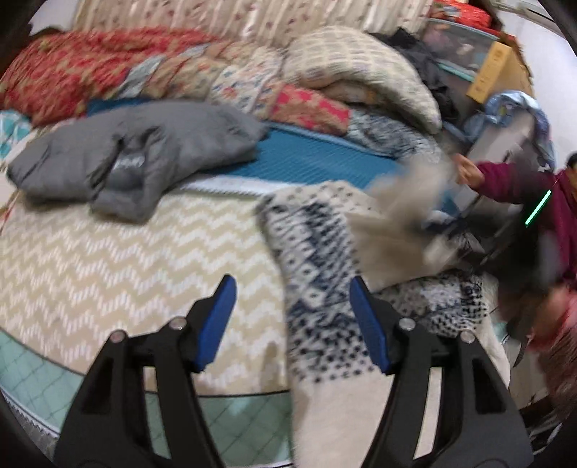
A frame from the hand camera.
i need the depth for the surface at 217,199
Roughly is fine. The surface at 217,199 sits about 33 cm away.
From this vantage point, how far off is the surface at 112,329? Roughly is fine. I'd estimate 15 cm.
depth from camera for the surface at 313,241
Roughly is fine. Somewhere near 27 cm.
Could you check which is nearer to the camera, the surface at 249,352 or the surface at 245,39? Should be the surface at 249,352.
